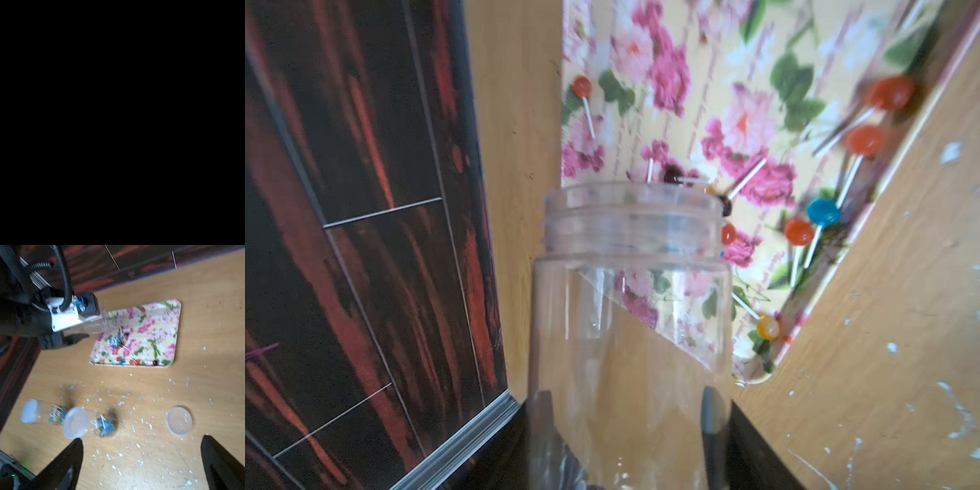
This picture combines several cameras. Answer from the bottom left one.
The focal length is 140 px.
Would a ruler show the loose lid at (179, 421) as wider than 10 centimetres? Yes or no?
No
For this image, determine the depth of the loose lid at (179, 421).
Along the camera's viewing axis, the loose lid at (179, 421) is 11.7 inches out.
